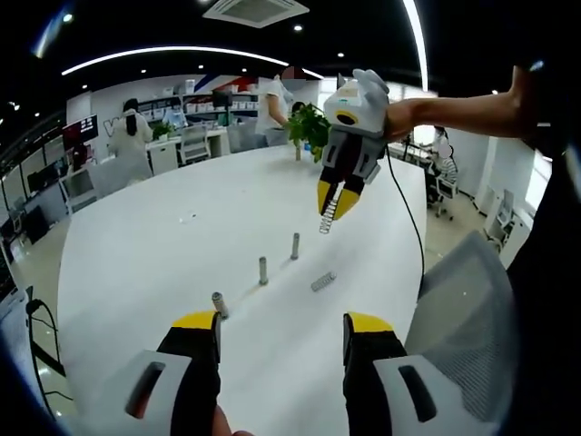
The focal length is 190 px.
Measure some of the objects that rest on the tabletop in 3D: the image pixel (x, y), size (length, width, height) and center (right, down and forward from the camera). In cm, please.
1. small metal cylinder: [263, 274], [1.3, 0.9, 5.4], [-4.5, 9.3, 30.5] cm

